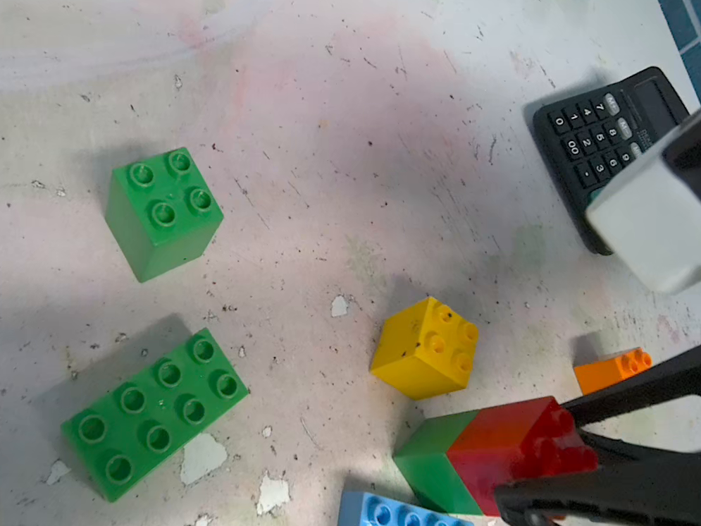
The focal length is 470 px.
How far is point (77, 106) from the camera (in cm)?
21.6
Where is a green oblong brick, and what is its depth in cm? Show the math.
Pixel: (153, 412)
Endpoints: (132, 378), (180, 449)
Size in pixels = sqrt((180 - 132)^2 + (449 - 378)^2) = 86 px
True size ≈ 3.1 cm
Depth = focal length * true size / size in pixels = 470 * 3.1 / 86 = 16.9 cm
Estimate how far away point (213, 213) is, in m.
0.189
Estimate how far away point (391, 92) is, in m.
0.314
